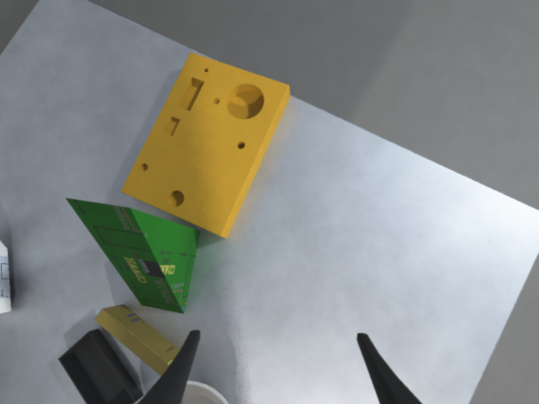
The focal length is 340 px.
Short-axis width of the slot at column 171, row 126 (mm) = 13
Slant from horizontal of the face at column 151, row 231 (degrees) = 90
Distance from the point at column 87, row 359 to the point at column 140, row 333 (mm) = 91
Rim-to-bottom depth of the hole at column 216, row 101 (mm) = 4
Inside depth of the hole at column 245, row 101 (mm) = 17
